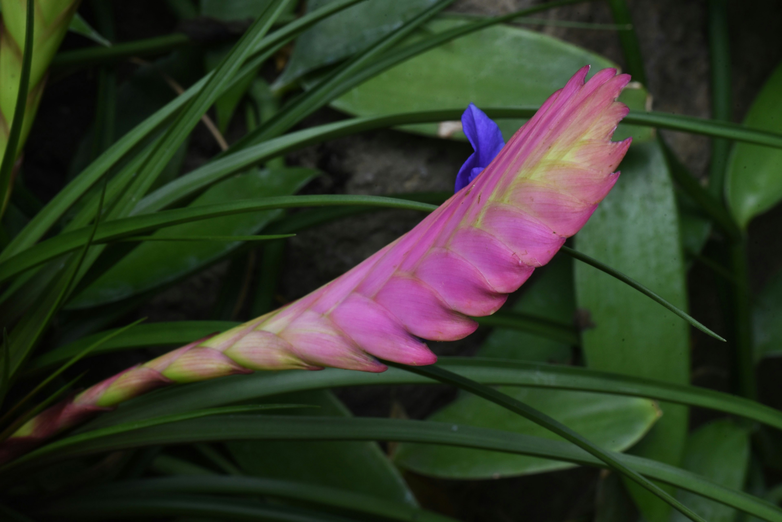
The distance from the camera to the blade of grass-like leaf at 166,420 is 24 cm.
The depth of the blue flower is 22 cm.
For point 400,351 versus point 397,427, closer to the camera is point 400,351.
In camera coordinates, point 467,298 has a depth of 17 cm.
